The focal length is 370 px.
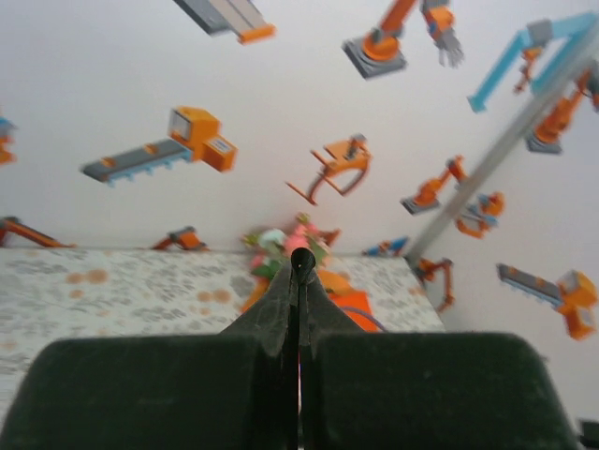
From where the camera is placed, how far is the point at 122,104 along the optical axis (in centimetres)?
62.7

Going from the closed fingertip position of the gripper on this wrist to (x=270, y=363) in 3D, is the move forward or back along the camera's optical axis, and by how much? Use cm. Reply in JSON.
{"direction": "back", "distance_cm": 10.6}

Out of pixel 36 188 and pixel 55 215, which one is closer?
pixel 36 188

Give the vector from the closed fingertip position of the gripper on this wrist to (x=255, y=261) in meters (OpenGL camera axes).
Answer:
(-0.100, -0.066, -0.738)

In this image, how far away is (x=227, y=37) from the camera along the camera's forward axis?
1.979 ft

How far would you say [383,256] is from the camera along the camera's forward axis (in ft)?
3.905

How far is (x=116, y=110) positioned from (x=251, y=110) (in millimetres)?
239

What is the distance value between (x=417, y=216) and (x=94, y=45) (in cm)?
90.4

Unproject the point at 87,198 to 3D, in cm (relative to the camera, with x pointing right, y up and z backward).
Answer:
(-42.2, 5.6, -73.6)

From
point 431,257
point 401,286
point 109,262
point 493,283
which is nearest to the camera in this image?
point 109,262

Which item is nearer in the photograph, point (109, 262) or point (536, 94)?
point (109, 262)

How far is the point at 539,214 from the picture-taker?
0.880 metres

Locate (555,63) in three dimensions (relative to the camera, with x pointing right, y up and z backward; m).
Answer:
(0.599, 0.375, -0.838)

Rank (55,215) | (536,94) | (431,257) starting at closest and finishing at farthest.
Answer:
1. (55,215)
2. (536,94)
3. (431,257)

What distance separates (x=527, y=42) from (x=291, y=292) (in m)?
0.927

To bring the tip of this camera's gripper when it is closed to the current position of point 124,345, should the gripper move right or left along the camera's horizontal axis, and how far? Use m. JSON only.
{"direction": "left", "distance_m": 0.017}

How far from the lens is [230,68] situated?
641 millimetres

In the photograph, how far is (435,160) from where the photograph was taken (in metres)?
0.954

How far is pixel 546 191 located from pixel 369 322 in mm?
529

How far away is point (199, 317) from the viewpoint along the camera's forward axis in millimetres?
780

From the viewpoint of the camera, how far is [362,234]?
109.3 cm

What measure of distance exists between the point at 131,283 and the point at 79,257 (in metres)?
0.126

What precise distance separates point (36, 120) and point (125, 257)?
13.09 inches

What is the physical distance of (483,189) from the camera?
101.8 cm

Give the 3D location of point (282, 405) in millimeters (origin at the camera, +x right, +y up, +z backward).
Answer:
(-2, -30, -60)

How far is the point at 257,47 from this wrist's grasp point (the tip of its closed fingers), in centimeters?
58.3

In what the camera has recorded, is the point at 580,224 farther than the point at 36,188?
Yes
